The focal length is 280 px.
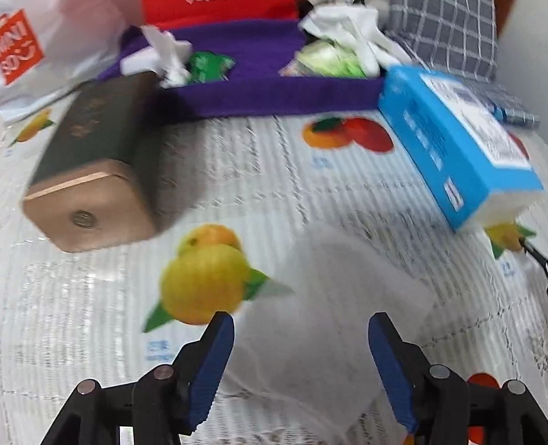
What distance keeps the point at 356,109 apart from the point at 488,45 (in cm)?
38.8

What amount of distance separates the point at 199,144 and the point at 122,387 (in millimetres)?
190

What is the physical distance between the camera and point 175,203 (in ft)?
0.61

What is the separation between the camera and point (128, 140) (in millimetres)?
136

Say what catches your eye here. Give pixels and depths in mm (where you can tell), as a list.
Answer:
- purple tray (270,91): 221 mm
- blue tissue pack (455,145): 156 mm
- checked cushion (442,14)
- translucent white mesh pouch (329,294)
- fruit-print tablecloth (79,340): 128 mm
- white bag (21,50)

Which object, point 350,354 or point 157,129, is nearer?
point 350,354

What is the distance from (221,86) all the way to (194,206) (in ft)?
0.35

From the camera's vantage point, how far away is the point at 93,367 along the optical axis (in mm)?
120

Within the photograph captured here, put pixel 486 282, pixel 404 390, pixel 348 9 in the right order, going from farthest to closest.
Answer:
pixel 348 9 → pixel 486 282 → pixel 404 390

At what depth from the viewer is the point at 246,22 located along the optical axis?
326 mm

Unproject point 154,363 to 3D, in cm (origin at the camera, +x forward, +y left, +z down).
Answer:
(12.6, 6.6, 7.3)

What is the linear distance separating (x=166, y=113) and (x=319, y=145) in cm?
13.5

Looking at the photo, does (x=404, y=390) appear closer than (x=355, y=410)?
Yes

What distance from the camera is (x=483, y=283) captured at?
154mm

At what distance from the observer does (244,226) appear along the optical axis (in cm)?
17.6

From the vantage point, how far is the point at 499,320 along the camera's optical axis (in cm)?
13.8

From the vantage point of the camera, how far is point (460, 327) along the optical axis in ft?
0.45

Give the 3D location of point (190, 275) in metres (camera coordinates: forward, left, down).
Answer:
(0.156, 0.049, 0.030)
